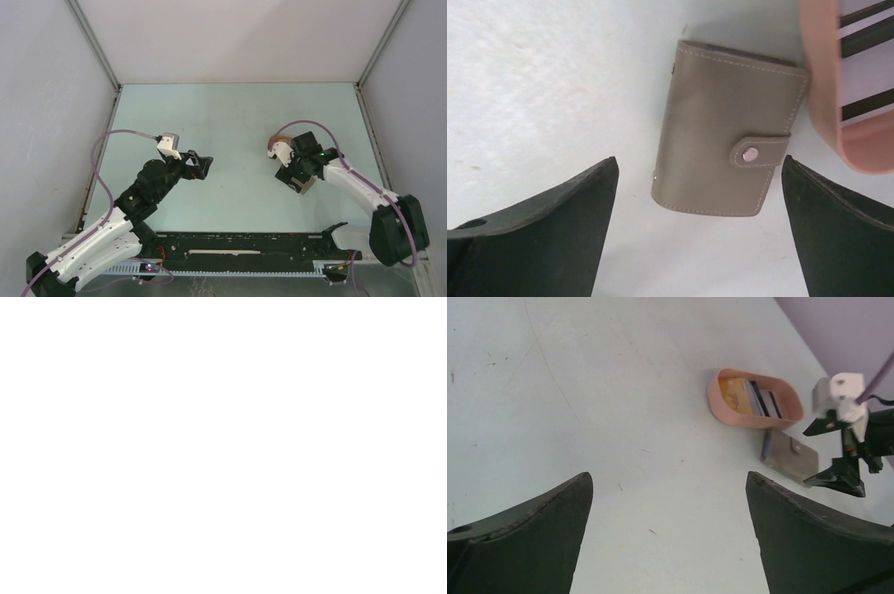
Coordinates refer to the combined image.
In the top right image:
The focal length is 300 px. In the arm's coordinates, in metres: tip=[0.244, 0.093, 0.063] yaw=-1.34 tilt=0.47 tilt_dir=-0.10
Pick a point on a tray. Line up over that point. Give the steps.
Tray: pixel (822, 95)
Spot straight below the gripper: (692, 141)
Gap right in the image ≈ 0.073 m
Gap up in the image ≈ 0.024 m
Image right, in the arm's axes = (cos(yaw), sin(yaw)) = (cos(-1.34), sin(-1.34)) = (0.229, -0.973)
Image up, in the arm's axes = (-sin(yaw), cos(yaw)) = (0.973, 0.229)
Move = gap right × image right + gap up × image up = 0.073 × (0.229, -0.973) + 0.024 × (0.973, 0.229) = (0.040, -0.066) m
Goal = tip + move = (0.244, 0.093) + (0.040, -0.066) = (0.284, 0.027) m
Distance to move = √(0.040² + (-0.066)²) = 0.077 m
Lined up before moving (within 0.02 m)? 0.077 ≥ 0.02, so no
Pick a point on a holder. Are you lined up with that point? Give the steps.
Holder: pixel (728, 147)
Spot straight below the gripper: (692, 141)
Gap right in the image ≈ 0.020 m
Gap up in the image ≈ -0.006 m
Image right, in the arm's axes = (cos(yaw), sin(yaw)) = (cos(-1.34), sin(-1.34)) = (0.229, -0.973)
Image up, in the arm's axes = (-sin(yaw), cos(yaw)) = (0.973, 0.229)
Move = gap right × image right + gap up × image up = 0.020 × (0.229, -0.973) + (-0.006) × (0.973, 0.229) = (-0.001, -0.021) m
Goal = tip + move = (0.244, 0.093) + (-0.001, -0.021) = (0.243, 0.072) m
Distance to move = √((-0.001)² + (-0.021)²) = 0.021 m
Lined up (within 0.02 m)? 0.021 ≥ 0.02, so no
